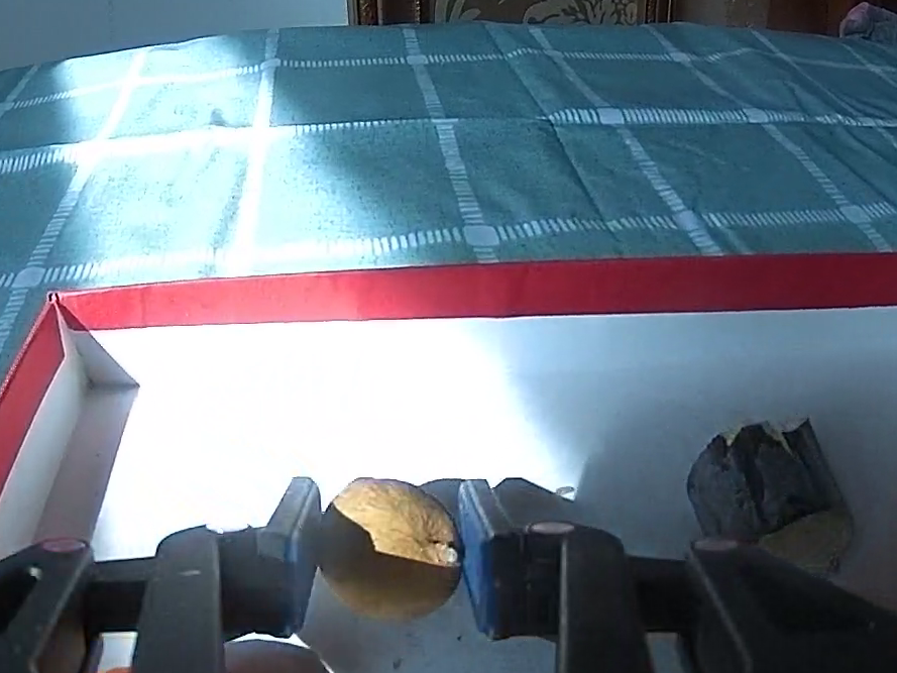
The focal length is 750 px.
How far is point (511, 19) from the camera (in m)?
0.763
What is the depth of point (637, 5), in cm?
80.2
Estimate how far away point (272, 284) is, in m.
0.207
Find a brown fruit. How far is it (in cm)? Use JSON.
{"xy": [387, 544], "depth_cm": 13.8}
